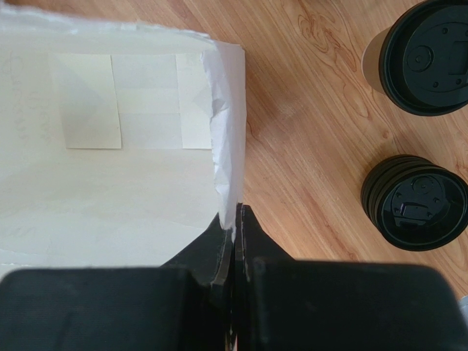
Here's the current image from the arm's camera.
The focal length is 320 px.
The left-right offset of the takeout coffee @ (441, 55) with respect to the end effector is 15.5 cm right.
The forward offset of the takeout coffee @ (441, 55) from the gripper's fingertips along the gripper's axis is 13.6 cm.
